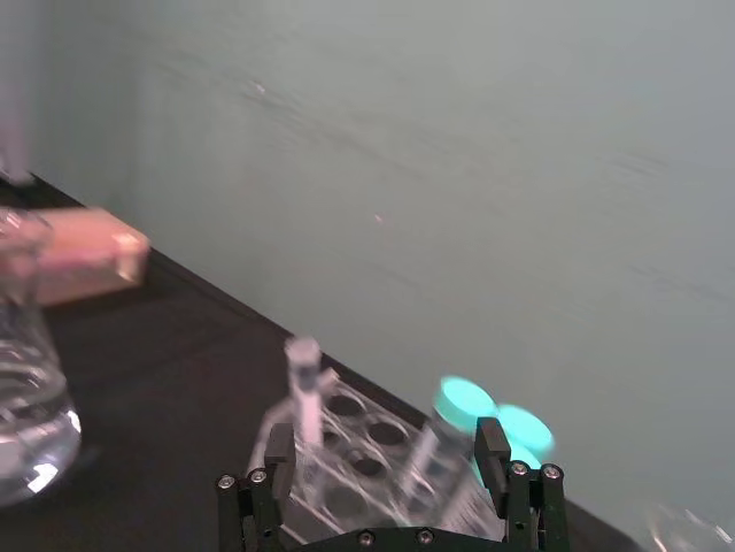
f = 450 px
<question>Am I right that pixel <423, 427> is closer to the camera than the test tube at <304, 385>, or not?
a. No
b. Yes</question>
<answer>a.</answer>
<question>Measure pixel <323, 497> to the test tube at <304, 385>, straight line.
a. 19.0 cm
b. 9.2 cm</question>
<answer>b.</answer>
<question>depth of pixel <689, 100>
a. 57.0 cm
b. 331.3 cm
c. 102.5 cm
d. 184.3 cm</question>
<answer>a.</answer>
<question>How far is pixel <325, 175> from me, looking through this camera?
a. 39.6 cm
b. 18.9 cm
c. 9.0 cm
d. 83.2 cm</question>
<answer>d.</answer>
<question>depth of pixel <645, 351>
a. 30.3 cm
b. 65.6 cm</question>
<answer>b.</answer>
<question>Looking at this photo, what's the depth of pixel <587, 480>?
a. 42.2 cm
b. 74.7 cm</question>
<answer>b.</answer>
